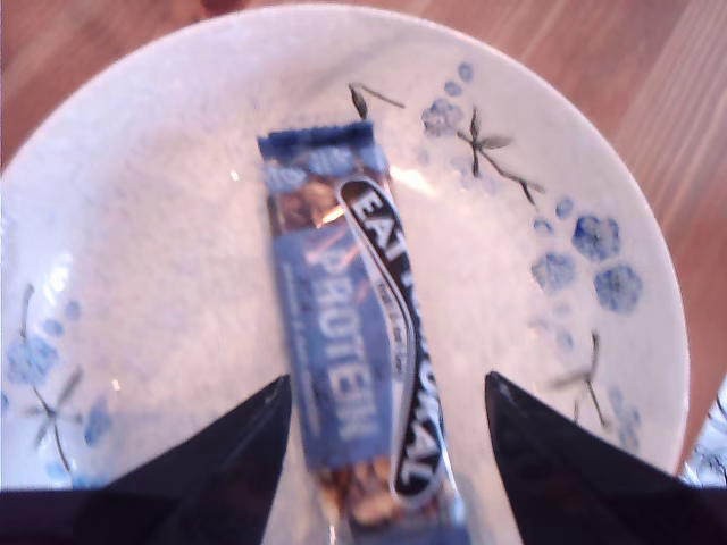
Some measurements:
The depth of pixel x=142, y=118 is 14.1 cm.
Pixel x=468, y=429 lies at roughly 15.9 cm from the camera.
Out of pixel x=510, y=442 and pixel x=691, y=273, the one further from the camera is pixel x=691, y=273.
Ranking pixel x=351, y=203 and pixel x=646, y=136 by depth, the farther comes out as pixel x=646, y=136.
